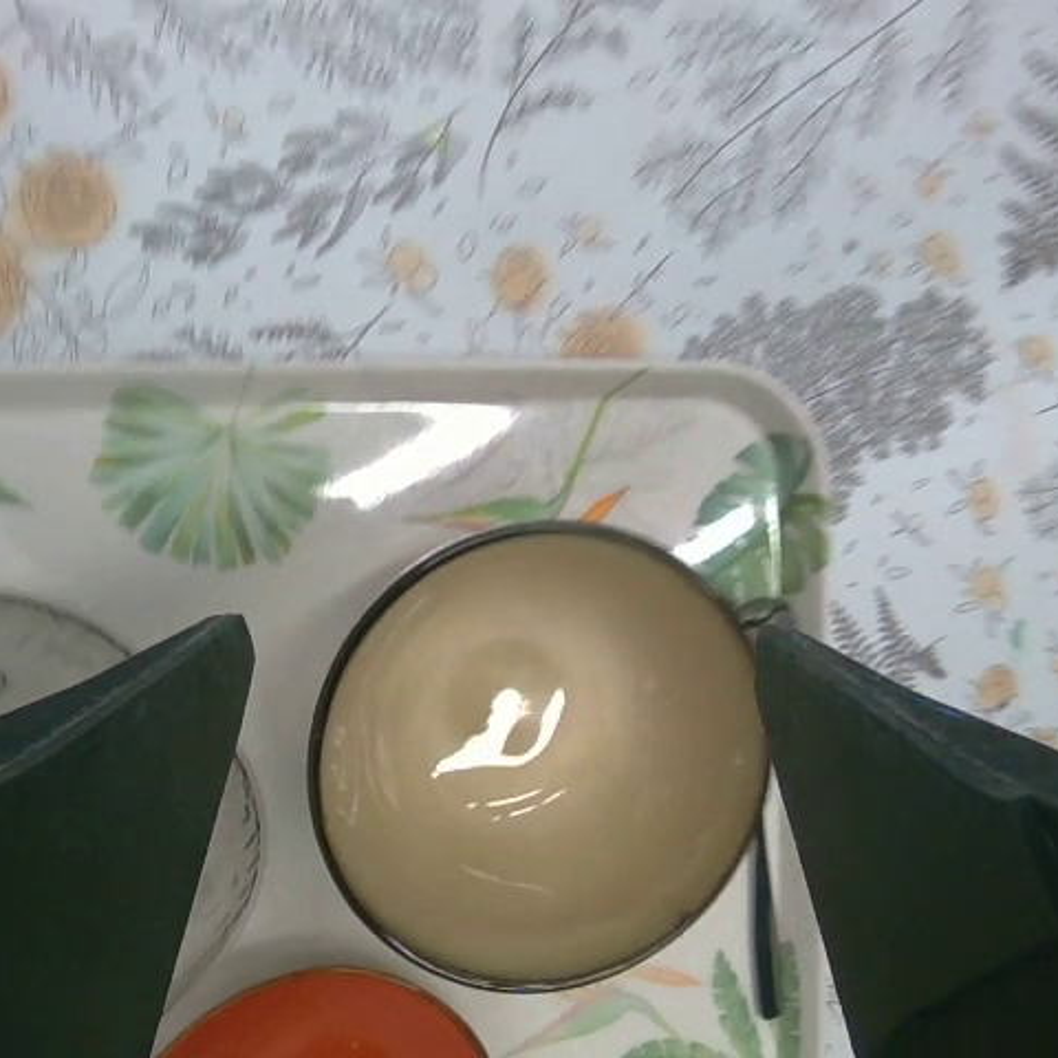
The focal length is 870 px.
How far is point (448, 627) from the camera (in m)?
0.271
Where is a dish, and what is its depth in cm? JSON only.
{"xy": [536, 743], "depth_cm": 28.9}
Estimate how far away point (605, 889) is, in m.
0.260
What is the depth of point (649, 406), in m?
0.304
